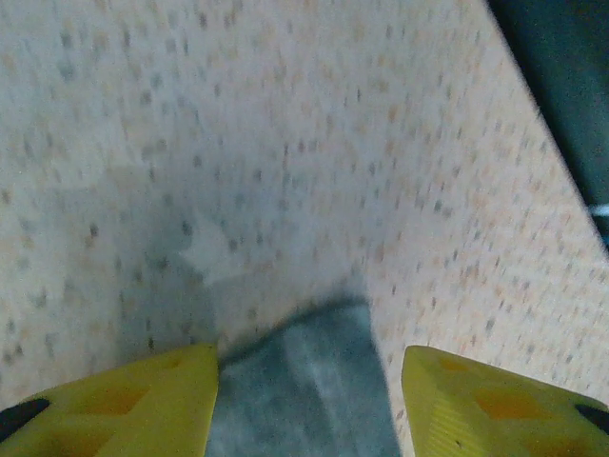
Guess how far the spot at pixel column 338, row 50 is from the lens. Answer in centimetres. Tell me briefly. About 11.2 cm from the camera.
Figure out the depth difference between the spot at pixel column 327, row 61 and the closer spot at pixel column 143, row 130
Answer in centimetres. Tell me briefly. Something like 2.1 cm.
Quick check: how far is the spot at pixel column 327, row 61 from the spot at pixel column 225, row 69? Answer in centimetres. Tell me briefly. It's about 3.2 cm.
